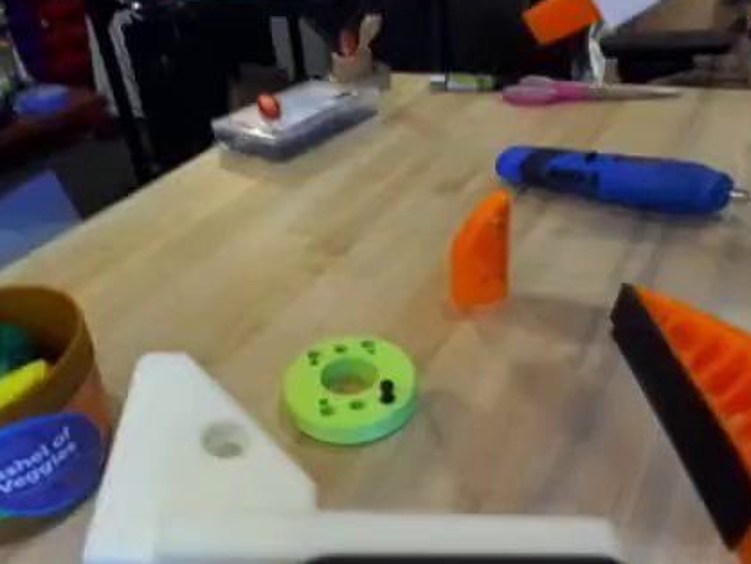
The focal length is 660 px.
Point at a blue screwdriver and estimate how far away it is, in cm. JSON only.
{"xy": [611, 179], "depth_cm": 58.5}
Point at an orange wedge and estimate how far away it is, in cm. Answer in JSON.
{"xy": [481, 247], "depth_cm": 48.0}
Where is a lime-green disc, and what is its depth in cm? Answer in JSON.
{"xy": [352, 390], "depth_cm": 43.9}
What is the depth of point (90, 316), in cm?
57.2
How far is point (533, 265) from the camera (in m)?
0.542
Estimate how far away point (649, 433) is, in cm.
38.3
